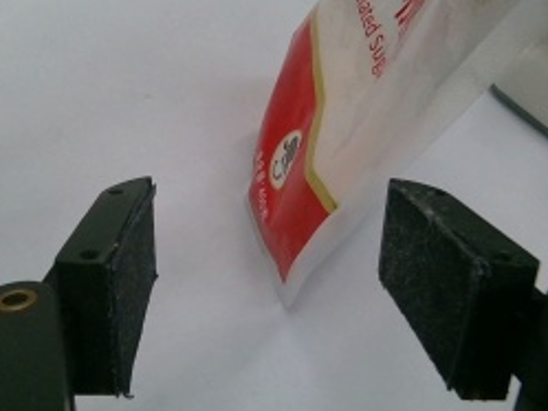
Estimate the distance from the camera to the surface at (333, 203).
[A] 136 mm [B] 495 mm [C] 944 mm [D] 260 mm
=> A
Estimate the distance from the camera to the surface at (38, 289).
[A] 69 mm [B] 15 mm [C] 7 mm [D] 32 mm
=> A
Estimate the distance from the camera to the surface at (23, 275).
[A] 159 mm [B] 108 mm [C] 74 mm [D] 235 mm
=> A
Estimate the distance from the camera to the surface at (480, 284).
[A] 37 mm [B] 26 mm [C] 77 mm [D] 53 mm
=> C
